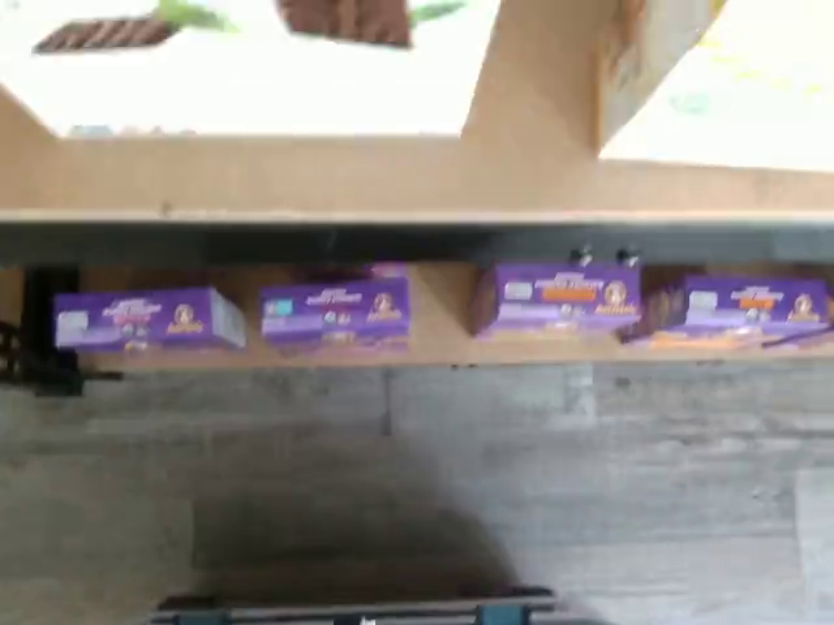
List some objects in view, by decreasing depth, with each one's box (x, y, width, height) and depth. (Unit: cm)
- purple snack box: [620, 276, 207, 73], 75.9 cm
- purple snack box: [474, 263, 166, 74], 74.4 cm
- purple snack box: [262, 276, 150, 77], 73.3 cm
- purple snack box: [55, 288, 191, 64], 72.4 cm
- white food box: [0, 0, 500, 138], 22.4 cm
- white food box: [598, 0, 236, 172], 22.2 cm

